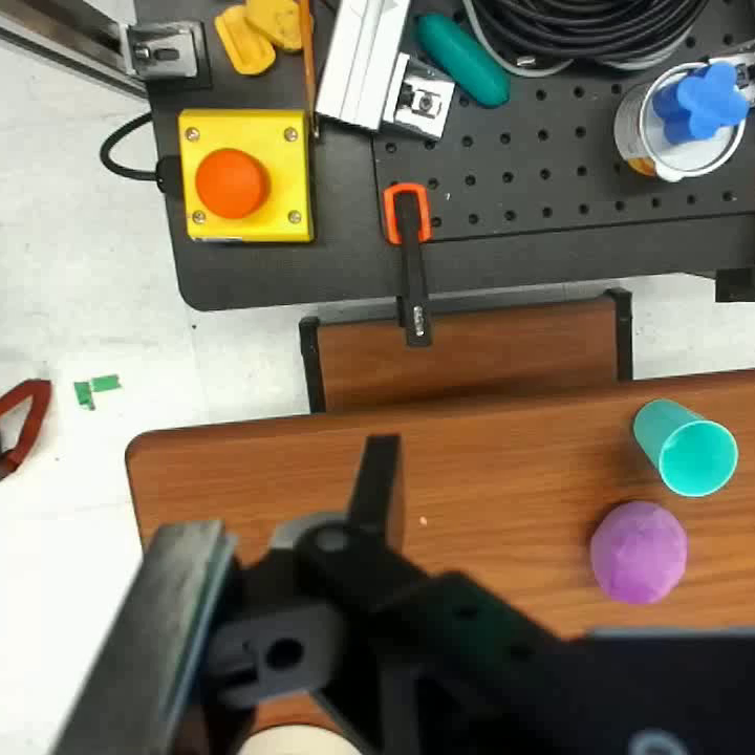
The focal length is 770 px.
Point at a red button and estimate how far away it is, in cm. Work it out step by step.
Location: (246, 173)
Endpoints: (206, 208), (255, 159)
Size in pixels = √((255 - 206)² + (208 - 159)²) = 69 px
True size ≈ 3.8 cm
Depth = focal length × true size / size in pixels = 770 × 3.8 / 69 = 42.4 cm
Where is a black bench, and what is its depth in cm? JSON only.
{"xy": [540, 263], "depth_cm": 54.9}
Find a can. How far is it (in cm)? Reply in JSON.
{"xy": [682, 148], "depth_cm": 46.9}
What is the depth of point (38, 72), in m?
1.095
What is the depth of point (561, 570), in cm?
56.4
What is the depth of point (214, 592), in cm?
10.1
